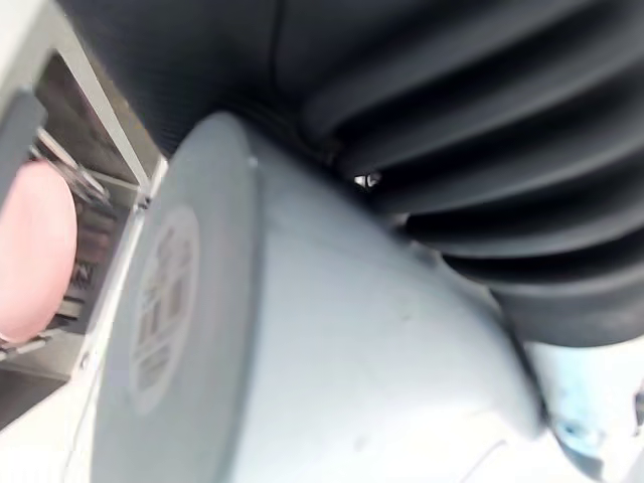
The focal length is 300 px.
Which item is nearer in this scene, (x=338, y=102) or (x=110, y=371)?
(x=338, y=102)

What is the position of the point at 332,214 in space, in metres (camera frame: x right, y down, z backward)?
(0.000, -0.007, -0.059)

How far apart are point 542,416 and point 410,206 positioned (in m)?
0.065

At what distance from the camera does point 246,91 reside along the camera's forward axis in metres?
0.060

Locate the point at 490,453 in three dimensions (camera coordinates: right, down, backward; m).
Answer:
(0.035, 0.044, -0.066)

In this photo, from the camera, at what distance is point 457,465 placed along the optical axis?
0.199ft

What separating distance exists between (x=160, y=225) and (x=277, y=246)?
42 millimetres

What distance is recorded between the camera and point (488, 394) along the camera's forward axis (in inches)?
2.64

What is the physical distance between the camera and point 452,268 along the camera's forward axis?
7.1cm

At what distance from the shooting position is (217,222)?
0.057 metres

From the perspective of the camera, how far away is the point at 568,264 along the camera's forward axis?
0.059 meters

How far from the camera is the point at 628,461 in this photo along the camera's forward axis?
2.92 inches

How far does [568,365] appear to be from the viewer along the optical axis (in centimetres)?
6.8

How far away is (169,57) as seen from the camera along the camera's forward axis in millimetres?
58

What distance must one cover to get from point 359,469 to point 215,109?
73 mm

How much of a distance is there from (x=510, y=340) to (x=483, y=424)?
0.020 meters

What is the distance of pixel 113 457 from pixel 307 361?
0.178 ft

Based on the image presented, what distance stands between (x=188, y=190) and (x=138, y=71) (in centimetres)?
2.5

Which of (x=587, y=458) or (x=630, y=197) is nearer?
(x=630, y=197)

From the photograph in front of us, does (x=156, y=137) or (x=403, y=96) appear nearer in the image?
(x=403, y=96)

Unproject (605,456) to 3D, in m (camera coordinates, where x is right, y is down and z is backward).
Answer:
(0.067, 0.050, -0.074)
